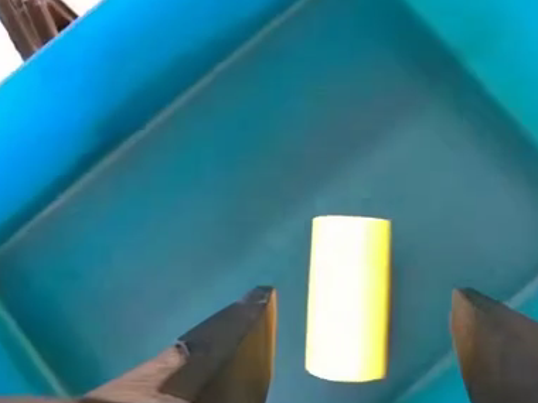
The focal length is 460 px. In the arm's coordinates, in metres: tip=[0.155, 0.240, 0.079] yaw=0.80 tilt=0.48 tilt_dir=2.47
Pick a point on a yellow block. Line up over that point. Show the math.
Yellow block: at (348, 297)
Going straight down, the gripper lands at: (365, 302)
Error right in the picture ≈ -0.007 m
Error up in the picture ≈ 0.002 m
Picture right, in the arm's axes = (cos(yaw), sin(yaw)) = (cos(0.80), sin(0.80)) = (0.697, 0.717)
Picture up, in the arm's axes = (-sin(yaw), cos(yaw)) = (-0.717, 0.697)
Move = error right × picture right + error up × picture up = -0.007 × (0.697, 0.717) + 0.002 × (-0.717, 0.697) = (-0.006, -0.004) m
Target = tip + move = (0.155, 0.240) + (-0.006, -0.004) = (0.149, 0.236) m
Length of the move = √((-0.006)² + (-0.004)²) = 0.007 m
Lined up already (within 0.02 m)? 0.007 < 0.02, so yes
